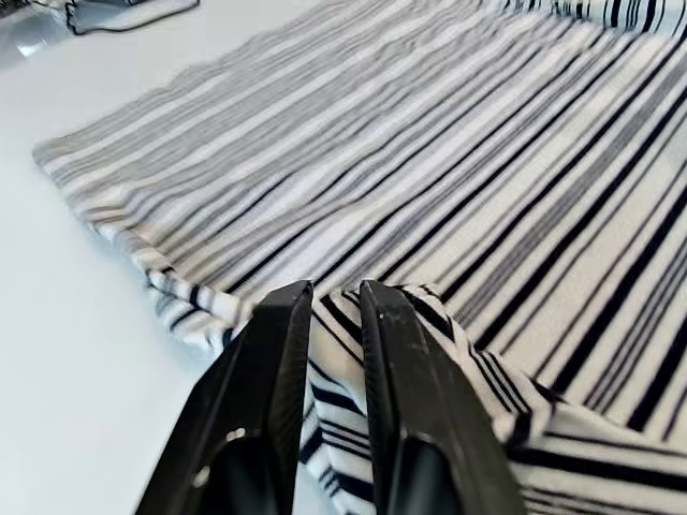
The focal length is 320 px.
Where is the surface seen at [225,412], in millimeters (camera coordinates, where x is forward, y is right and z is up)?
(57, -21, -24)

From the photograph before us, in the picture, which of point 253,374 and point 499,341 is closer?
point 253,374

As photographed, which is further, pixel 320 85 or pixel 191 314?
pixel 320 85

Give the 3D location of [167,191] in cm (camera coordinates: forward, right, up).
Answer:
(19.2, -10.5, 5.0)

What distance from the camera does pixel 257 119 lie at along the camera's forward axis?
0.780 feet

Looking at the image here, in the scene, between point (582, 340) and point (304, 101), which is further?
point (304, 101)

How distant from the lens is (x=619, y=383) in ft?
0.335

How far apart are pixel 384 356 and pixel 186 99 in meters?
0.288

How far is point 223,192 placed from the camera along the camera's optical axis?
188 millimetres

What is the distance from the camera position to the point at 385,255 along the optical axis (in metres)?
0.147

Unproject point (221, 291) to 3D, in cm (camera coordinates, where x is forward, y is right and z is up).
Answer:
(14.2, -5.5, -0.7)

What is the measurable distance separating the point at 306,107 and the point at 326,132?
1.62 inches

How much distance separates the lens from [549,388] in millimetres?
102

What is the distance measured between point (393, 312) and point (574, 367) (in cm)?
7.5

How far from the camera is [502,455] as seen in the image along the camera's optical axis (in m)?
0.053

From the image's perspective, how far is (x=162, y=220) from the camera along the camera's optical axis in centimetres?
17.7

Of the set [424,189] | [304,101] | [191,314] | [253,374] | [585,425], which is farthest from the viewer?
[304,101]

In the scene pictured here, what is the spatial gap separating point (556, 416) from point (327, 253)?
103 mm

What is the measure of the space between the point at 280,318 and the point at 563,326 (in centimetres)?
10.5

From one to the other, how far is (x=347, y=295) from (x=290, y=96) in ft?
0.639

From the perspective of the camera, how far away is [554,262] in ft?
0.450

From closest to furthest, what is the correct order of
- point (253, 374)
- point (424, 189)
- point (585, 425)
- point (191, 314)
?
point (253, 374) → point (585, 425) → point (191, 314) → point (424, 189)

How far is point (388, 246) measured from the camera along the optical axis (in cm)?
15.1
